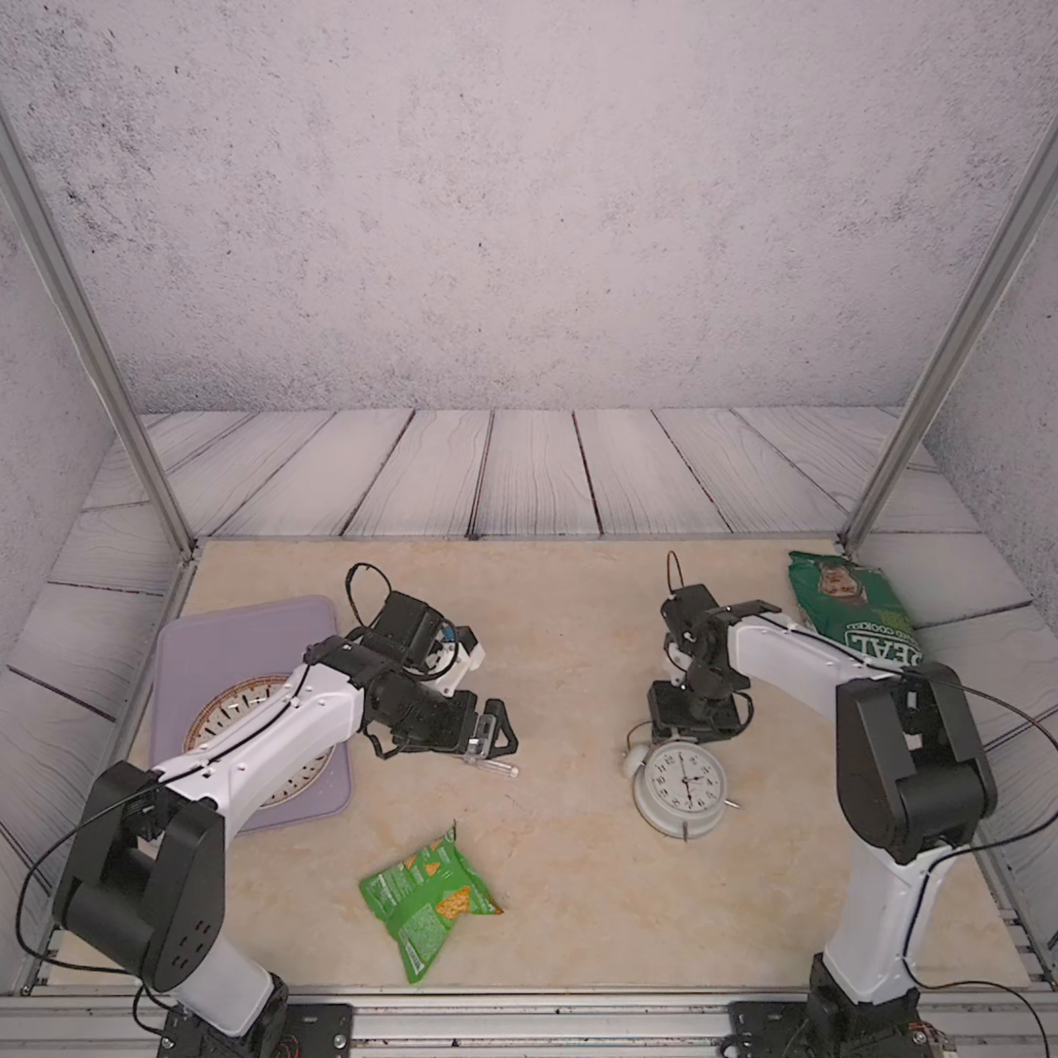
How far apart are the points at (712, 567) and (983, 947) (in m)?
0.622
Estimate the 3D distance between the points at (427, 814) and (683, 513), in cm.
67.5
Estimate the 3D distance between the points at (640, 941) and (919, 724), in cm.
42.3
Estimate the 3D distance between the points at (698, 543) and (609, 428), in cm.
28.2
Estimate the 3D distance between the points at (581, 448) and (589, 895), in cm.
65.8
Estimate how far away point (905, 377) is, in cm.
103.9
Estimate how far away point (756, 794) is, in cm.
91.8
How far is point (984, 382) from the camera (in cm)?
95.1
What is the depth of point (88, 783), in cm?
99.0
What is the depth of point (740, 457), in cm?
114.6
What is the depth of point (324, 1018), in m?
0.757
